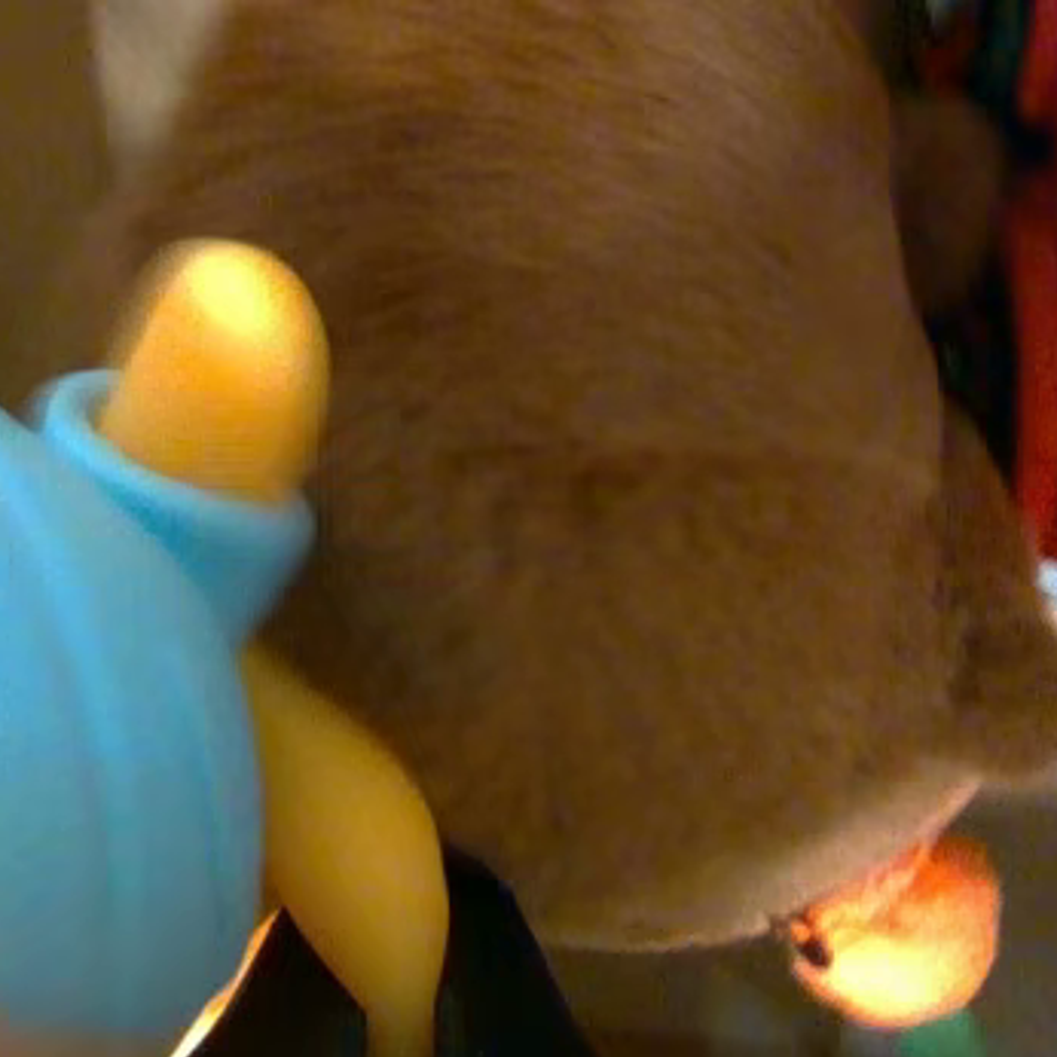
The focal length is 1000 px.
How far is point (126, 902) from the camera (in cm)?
6.5
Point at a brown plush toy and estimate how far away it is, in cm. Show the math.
Position in the image: (667, 612)
Endpoints: (291, 657), (951, 142)
Size in the image = sqrt((951 - 291)**2 + (657 - 142)**2) = 837 px
Real size ~ 8.2 cm
Distance = focal length * real size / size in the image = 1000 * 8.2 / 837 = 9.8 cm
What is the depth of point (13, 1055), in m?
0.06
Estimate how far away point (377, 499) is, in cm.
9.2
